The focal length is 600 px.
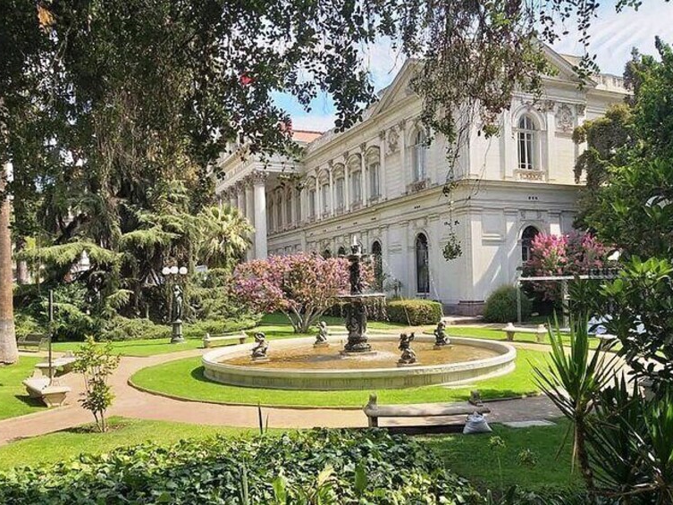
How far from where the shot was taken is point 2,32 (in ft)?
17.1

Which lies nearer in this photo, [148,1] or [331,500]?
[331,500]

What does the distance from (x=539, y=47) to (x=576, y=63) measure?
32.7 m

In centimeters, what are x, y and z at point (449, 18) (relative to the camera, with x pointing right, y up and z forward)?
(96, 200, 513)

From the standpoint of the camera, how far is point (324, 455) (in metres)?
5.51

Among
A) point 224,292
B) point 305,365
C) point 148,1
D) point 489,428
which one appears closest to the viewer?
point 148,1

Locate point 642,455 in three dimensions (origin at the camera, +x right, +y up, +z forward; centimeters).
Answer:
(162, -108, 319)

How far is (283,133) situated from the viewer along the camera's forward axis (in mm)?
5271

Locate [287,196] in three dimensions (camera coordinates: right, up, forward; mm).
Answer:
(-4800, 5501, 58761)

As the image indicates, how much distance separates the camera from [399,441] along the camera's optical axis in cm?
640

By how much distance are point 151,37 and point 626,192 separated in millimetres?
4108

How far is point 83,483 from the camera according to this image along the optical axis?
5.10 m

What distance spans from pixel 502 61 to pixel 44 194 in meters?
5.48

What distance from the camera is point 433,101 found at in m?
6.08

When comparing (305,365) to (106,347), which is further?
(305,365)

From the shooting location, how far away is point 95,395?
9.63m

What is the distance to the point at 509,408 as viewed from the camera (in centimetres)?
1070

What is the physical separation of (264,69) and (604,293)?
307cm

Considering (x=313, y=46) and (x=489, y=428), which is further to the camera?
(x=489, y=428)

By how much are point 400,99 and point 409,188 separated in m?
5.63

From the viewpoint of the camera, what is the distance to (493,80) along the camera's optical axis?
18.7 feet

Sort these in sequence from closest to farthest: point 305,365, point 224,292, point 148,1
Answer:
point 148,1
point 305,365
point 224,292

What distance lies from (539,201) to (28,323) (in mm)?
27351
